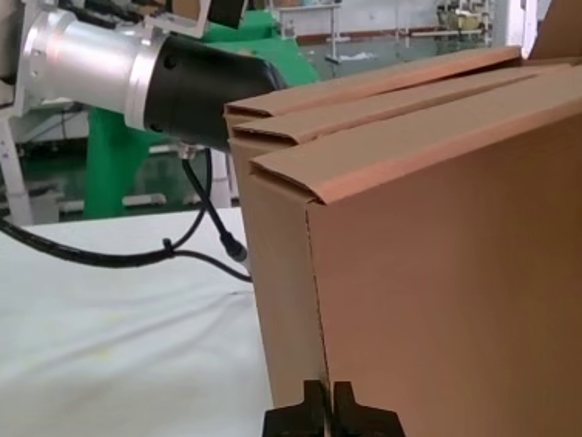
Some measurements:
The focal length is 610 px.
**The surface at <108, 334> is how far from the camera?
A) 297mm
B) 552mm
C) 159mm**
B)

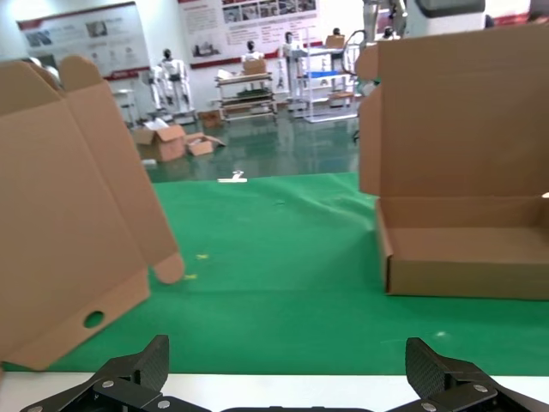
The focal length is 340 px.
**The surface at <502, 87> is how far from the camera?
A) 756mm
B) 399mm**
B)

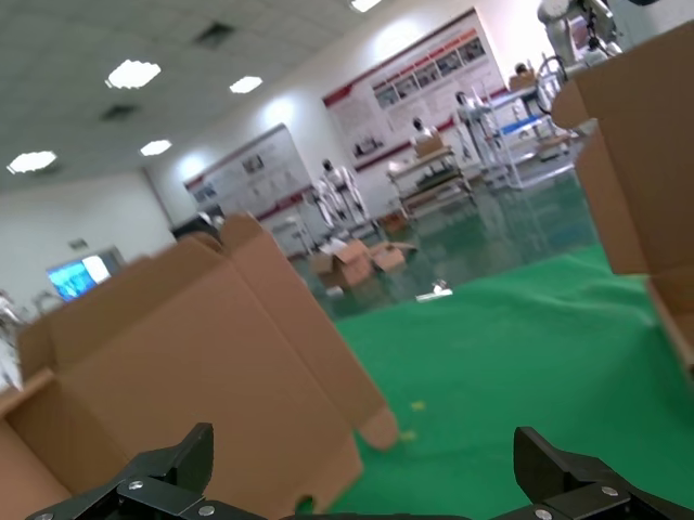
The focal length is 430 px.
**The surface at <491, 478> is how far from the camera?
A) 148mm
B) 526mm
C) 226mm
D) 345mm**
D)

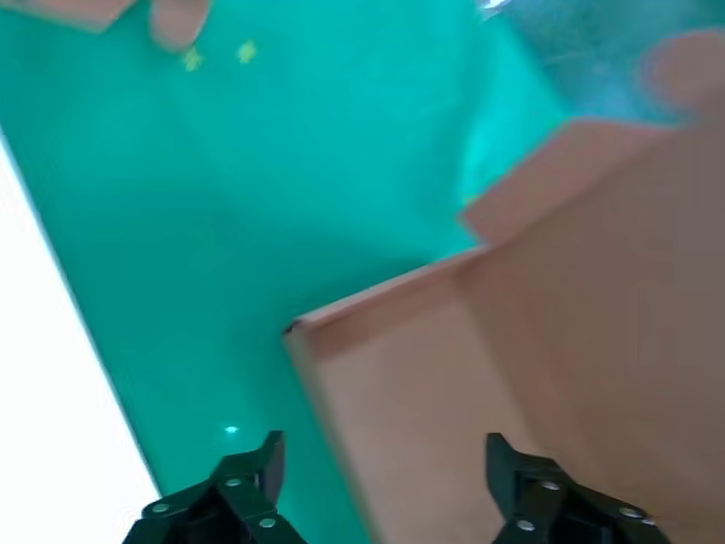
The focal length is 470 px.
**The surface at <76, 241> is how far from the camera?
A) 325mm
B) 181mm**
A)

